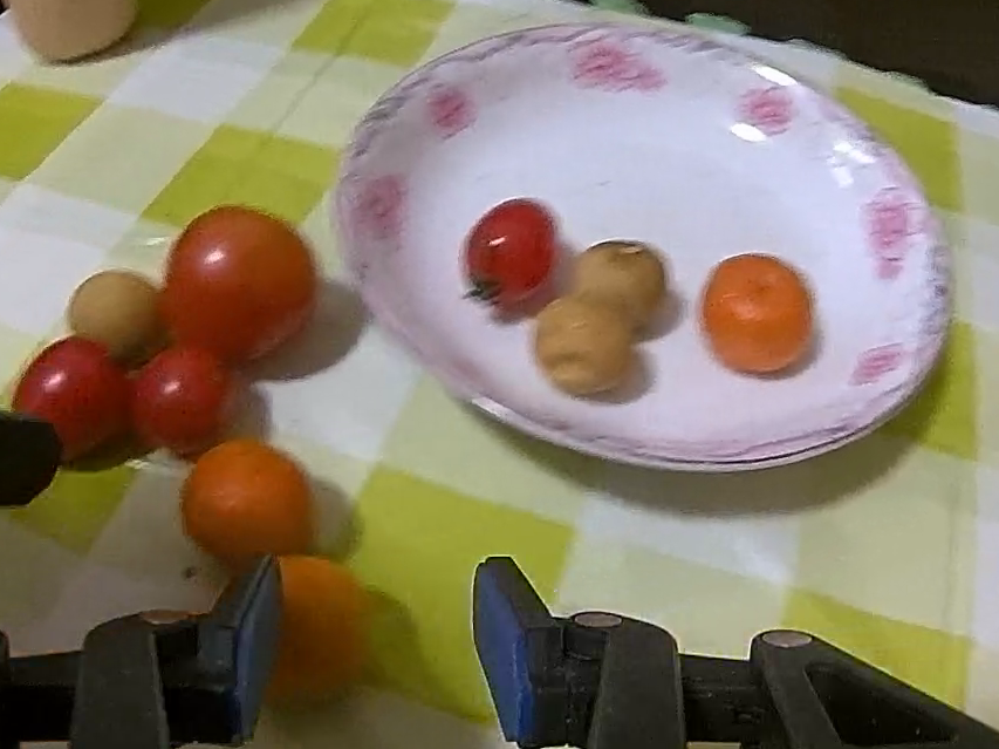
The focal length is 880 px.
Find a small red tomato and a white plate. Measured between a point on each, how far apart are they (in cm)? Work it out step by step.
Small red tomato: at (512, 250), depth ~ 23.4 cm
White plate: at (811, 145), depth ~ 26.6 cm
Offset across the image ~ 12.1 cm
Depth offset = 26.6 - 23.4 = 3.2 cm
Distance = sqrt(offset across the image**2 + depth offset**2) = sqrt(12.1**2 + 3.2**2) = 12.5 cm
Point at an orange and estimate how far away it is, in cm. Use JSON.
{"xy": [755, 313], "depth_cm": 21.6}
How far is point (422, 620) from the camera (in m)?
0.202
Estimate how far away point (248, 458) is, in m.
0.201
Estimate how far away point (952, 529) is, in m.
0.200
